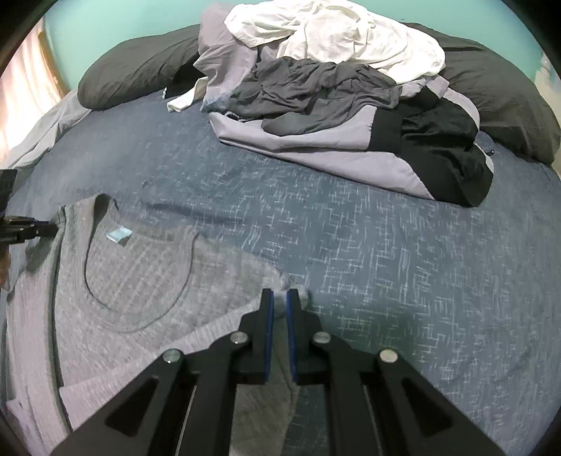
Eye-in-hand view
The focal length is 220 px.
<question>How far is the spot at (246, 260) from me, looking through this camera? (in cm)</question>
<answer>approx. 15.8 centimeters</answer>
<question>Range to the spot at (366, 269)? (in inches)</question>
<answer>approx. 6.3 inches</answer>
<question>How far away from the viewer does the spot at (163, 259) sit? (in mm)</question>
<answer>approx. 169 millimeters</answer>
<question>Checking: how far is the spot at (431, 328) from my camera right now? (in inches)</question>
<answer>approx. 5.0 inches</answer>
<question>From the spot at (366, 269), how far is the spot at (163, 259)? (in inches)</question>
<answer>approx. 6.7 inches</answer>
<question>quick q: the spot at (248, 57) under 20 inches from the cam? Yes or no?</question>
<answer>yes</answer>
